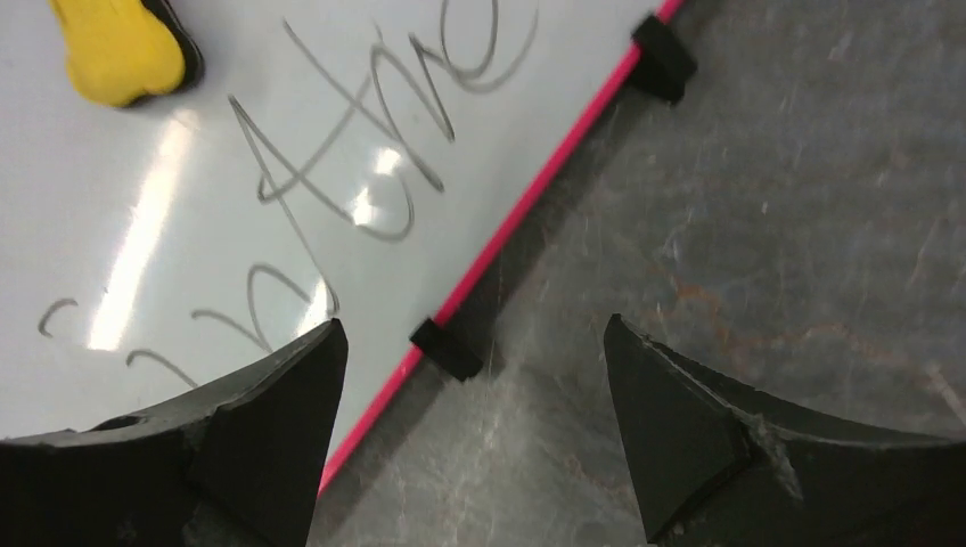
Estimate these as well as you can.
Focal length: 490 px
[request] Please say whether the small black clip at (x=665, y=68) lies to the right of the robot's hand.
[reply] yep
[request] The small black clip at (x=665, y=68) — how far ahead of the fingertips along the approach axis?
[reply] roughly 0.111 meters
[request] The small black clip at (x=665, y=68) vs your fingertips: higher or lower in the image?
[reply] higher
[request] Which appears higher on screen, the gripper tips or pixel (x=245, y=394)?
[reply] the gripper tips
